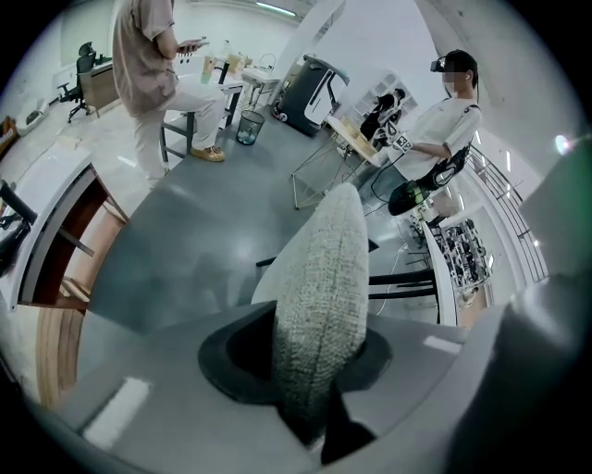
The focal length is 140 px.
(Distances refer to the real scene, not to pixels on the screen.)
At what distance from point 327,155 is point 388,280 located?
201.4 cm

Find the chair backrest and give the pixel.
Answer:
(324,277)

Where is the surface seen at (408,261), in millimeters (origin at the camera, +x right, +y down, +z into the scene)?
(2122, 497, 2105)

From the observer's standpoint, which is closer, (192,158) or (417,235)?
(192,158)

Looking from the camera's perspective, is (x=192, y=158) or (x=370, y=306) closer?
(x=192, y=158)

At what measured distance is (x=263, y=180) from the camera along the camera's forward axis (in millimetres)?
1130

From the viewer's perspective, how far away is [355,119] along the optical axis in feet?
7.504

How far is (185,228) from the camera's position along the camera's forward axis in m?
0.694

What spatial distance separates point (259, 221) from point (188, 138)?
0.894m

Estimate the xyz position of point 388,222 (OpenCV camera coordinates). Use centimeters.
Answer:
(176.9, -21.9, 226.3)

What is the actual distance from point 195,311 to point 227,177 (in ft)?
3.014

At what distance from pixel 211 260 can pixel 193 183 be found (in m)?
0.556

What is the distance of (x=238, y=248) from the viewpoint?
2.663ft

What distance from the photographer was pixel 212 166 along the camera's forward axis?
0.937 metres

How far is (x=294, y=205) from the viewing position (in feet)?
3.913

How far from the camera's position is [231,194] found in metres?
0.928

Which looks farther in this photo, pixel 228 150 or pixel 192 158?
pixel 228 150

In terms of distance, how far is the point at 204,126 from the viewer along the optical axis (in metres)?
0.688
